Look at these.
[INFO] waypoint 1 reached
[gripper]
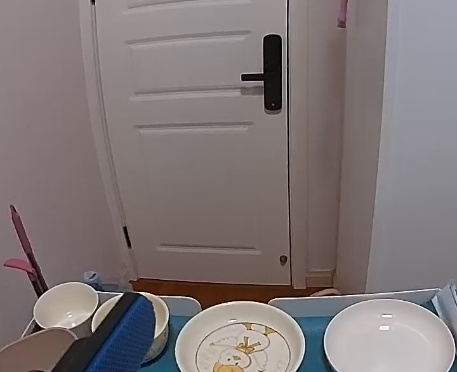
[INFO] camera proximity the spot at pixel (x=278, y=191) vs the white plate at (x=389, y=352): The white plate at (x=389, y=352).
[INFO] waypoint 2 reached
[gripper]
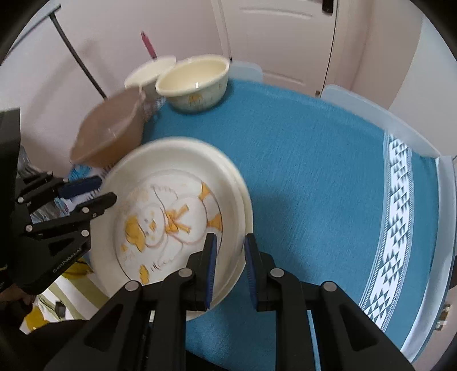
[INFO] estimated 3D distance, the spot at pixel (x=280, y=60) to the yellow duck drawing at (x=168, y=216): 131 centimetres.
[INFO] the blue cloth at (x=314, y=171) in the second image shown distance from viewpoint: 18 centimetres.
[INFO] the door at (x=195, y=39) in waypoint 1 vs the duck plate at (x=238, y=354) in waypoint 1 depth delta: 75 centimetres.
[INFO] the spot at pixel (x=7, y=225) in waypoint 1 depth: 108 centimetres.
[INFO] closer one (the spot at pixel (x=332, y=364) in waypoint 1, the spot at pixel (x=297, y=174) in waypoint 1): The spot at pixel (x=332, y=364) in waypoint 1.
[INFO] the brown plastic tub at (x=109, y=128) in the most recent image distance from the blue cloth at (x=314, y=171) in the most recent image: 35 centimetres.
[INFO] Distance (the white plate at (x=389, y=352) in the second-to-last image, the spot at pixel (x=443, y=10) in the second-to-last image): 52 centimetres.
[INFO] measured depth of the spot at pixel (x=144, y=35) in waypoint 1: 128 centimetres.
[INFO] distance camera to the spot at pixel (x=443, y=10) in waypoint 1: 49 centimetres.
